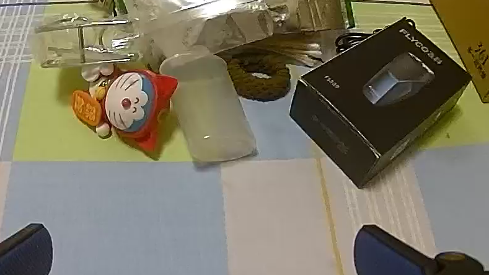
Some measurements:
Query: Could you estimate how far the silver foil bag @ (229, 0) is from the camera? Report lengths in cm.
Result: 33.7 centimetres.
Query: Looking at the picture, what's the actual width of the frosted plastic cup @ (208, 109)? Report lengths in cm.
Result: 4.8 centimetres.
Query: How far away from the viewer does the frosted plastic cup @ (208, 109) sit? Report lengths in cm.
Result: 32.9 centimetres.
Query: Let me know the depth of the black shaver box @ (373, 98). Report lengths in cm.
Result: 30.1 centimetres.
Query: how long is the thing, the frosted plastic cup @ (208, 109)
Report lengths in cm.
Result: 8.5 centimetres.
